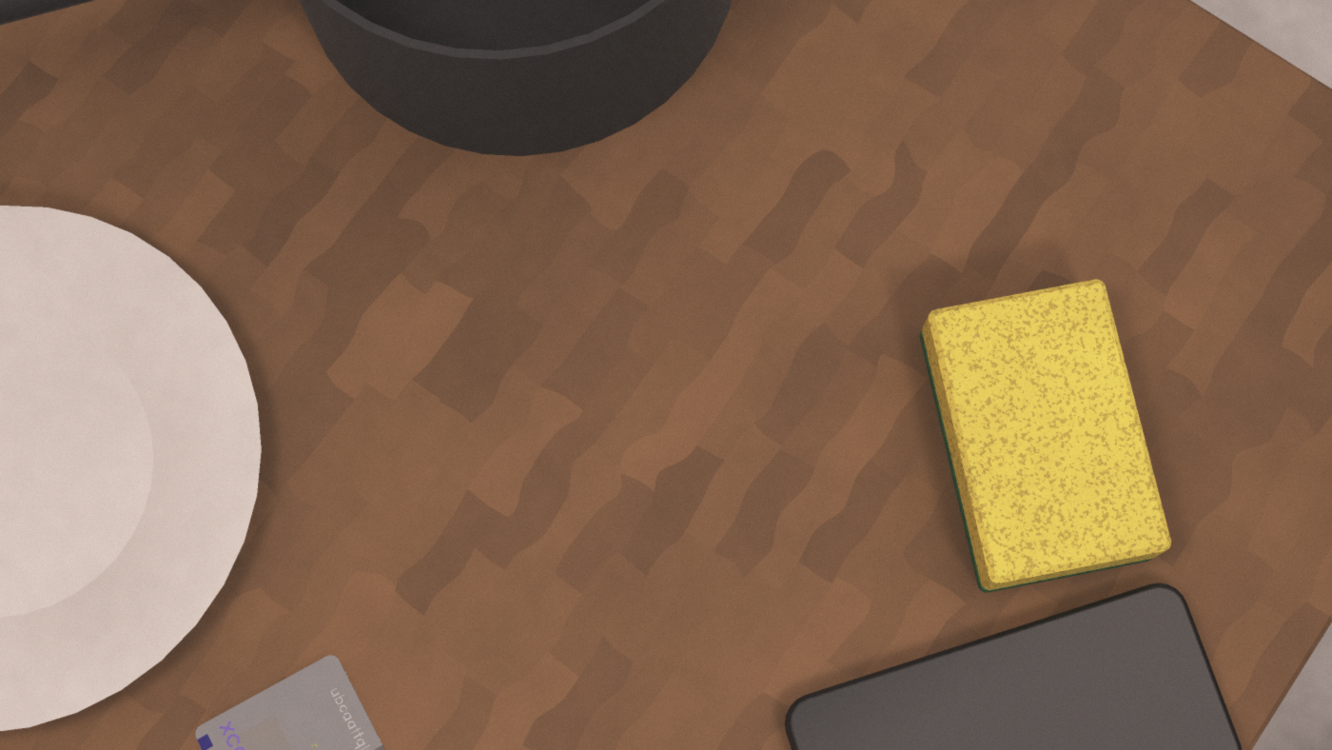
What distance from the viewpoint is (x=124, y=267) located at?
2.250 ft

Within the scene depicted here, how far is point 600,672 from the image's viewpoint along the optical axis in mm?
666

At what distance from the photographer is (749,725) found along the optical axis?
2.170 ft

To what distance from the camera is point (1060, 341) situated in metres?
0.666

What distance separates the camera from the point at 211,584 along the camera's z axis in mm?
657

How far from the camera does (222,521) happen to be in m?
0.664

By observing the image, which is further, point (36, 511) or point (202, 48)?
point (202, 48)

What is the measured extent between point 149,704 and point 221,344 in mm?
125

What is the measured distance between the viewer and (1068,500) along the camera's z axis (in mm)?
653

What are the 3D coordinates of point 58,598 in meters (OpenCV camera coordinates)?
(-0.208, 0.076, 0.668)

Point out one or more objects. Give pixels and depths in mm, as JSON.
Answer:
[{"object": "sponge", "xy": [1043, 436], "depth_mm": 658}]

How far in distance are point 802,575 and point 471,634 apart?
0.379 feet

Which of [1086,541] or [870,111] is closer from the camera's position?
[1086,541]

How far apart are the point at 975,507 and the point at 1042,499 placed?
0.022m

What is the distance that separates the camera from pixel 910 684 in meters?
0.657

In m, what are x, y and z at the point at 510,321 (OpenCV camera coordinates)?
(-0.055, -0.019, 0.695)

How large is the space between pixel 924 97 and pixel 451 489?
0.224 m

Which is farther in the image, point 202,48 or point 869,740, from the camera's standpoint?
point 202,48
